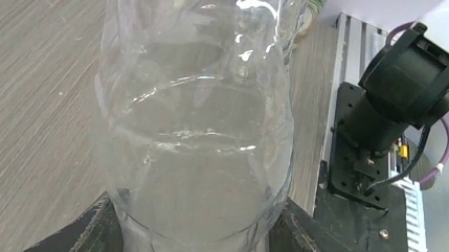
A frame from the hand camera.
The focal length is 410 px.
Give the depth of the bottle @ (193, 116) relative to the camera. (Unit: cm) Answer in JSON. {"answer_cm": 10.4}
